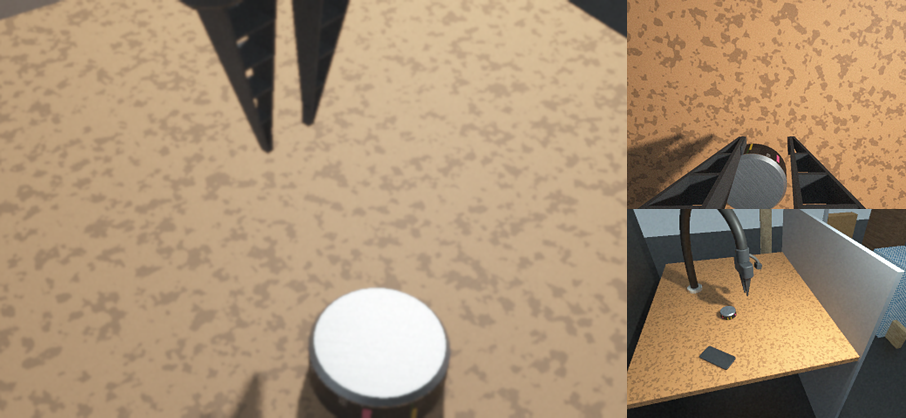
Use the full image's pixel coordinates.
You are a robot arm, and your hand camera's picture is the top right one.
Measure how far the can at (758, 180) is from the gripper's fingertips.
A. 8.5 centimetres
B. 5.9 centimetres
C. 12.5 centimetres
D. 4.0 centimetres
C. 12.5 centimetres
